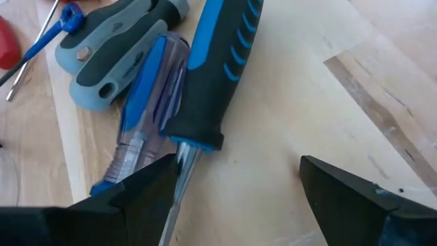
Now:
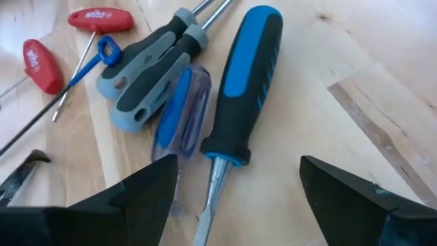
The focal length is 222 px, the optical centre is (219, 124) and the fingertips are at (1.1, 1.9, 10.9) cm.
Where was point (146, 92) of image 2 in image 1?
[112, 64]
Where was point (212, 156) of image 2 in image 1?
[178, 141]
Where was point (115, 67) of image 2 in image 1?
[77, 35]
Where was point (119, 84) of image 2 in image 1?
[86, 56]
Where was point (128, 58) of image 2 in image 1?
[93, 25]
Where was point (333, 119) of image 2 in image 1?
[329, 98]
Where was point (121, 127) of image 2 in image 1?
[82, 104]
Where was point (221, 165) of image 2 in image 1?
[188, 151]
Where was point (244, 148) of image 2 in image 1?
[215, 132]
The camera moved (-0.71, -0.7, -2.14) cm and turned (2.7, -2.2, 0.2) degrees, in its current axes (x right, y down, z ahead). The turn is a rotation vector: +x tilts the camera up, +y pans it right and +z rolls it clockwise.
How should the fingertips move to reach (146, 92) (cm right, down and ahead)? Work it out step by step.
Same point in image 1: (112, 64)
Lens distortion: small
With the camera's turn undone = (112, 64) rotated by (-2.7, 2.2, -0.2) degrees = (123, 76)
Shift in x = 123 - 146 = -23 px
Pixels from centre = 123 - 219 = -96 px
Depth = (focal length × move right - pixels from centre × move ahead) / shift = (222 × (-0.71) - (-96) × (-2.14)) / (-23) = (-157.62 - 205.44) / (-23) = -363.06 / (-23) = 15.8 cm
Right of the camera = (x - centre x) × depth / focal length = (146 - 219) × 15.8 / 222 = -5.2 cm
Down from the camera = (y - centre y) × depth / focal length = (92 - 124) × 15.8 / 222 = -2.3 cm
Offset = (right, down, depth) - fingertips = (-5.2, -2.3, 15.8) - (1.1, 1.9, 10.9) = (-6.3, -4.2, 4.9) cm
Between the fingers? no
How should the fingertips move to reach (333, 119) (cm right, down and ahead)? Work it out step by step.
Same point in image 1: (329, 98)
Lens distortion: small, but the shift is too small to rely on once the turn is undone
Depth ≈ 15.2 cm
Right of the camera = (x - centre x) × depth / focal length = (333 - 219) × 15.2 / 222 = 7.8 cm
Down from the camera = (y - centre y) × depth / focal length = (119 - 124) × 15.2 / 222 = -0.3 cm
Offset = (right, down, depth) - fingertips = (7.8, -0.3, 15.2) - (1.1, 1.9, 10.9) = (6.7, -2.2, 4.3) cm
Between the fingers? no
